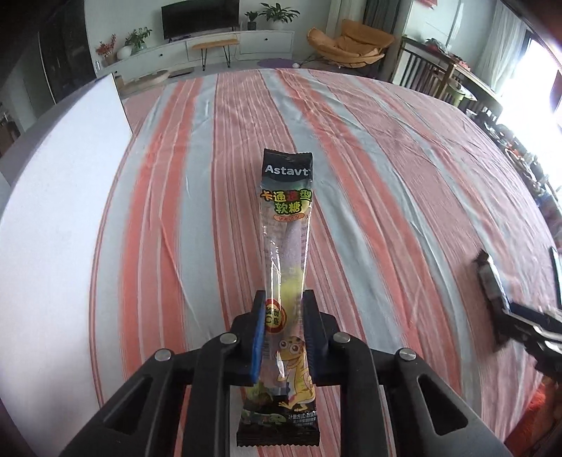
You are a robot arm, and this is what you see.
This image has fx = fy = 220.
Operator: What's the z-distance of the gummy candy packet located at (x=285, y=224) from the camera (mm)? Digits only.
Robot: 128
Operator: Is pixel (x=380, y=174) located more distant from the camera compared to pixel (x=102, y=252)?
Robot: yes
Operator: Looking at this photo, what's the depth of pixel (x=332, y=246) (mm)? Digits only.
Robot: 162
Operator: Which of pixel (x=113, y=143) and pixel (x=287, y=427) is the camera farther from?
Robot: pixel (x=113, y=143)
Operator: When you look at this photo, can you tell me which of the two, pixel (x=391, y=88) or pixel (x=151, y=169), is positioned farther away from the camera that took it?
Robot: pixel (x=391, y=88)
